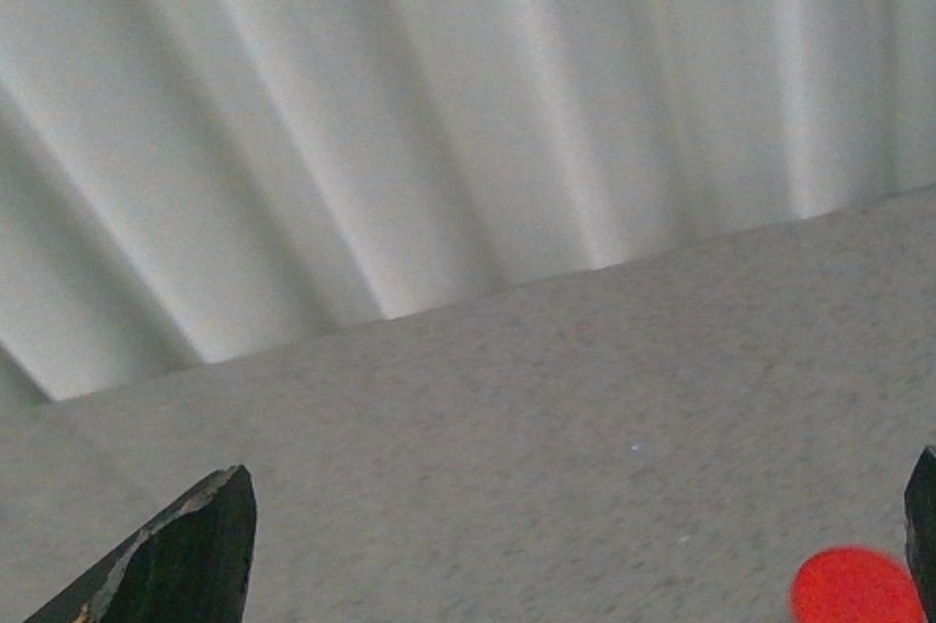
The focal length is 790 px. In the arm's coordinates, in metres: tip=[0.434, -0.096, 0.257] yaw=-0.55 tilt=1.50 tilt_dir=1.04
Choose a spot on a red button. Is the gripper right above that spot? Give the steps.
Red button: pixel (860, 608)
Where the gripper would land: below the picture
Gap right in the picture ≈ 0.062 m
Gap up in the picture ≈ 0.078 m
Picture right, in the arm's axes = (cos(yaw), sin(yaw)) = (cos(-0.55), sin(-0.55)) = (0.853, -0.523)
Picture up, in the arm's axes = (-sin(yaw), cos(yaw)) = (0.523, 0.853)
Move = gap right · picture right + gap up · picture up = 0.062 · (0.853, -0.523) + 0.078 · (0.523, 0.853) = (0.094, 0.034) m
New position = tip + move = (0.434, -0.096) + (0.094, 0.034) = (0.528, -0.062) m
Distance to move = √(0.094² + 0.034²) = 0.100 m
Lined up (within 0.02 m)? 0.100 ≥ 0.02, so no
